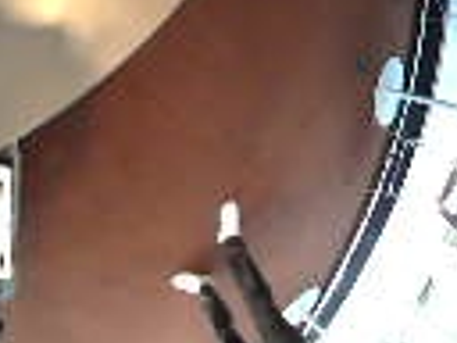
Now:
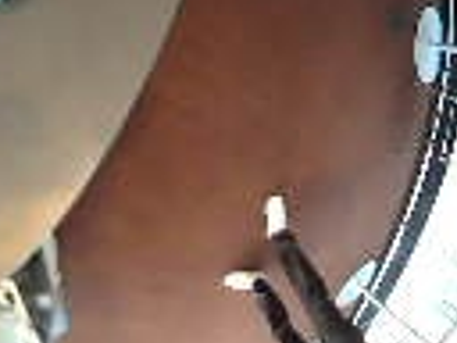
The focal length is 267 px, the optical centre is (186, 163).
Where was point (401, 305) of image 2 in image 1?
[342, 333]
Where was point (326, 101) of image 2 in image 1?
[288, 124]
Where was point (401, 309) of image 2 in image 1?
[342, 337]
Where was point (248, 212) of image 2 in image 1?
[203, 215]
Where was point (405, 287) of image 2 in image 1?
[347, 316]
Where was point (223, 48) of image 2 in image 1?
[205, 57]
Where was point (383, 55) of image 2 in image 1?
[347, 93]
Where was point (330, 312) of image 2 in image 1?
[275, 316]
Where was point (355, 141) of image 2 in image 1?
[310, 166]
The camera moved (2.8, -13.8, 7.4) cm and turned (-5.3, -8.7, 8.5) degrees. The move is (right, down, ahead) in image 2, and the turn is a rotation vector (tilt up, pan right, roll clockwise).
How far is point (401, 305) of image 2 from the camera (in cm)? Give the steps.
Same point in image 1: (342, 333)
Lens distortion: too large to triangulate
Depth by eye ~ 204.0 cm
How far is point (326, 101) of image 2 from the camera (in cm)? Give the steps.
Same point in image 1: (288, 124)
Lens distortion: too large to triangulate
Depth by eye ~ 127.0 cm
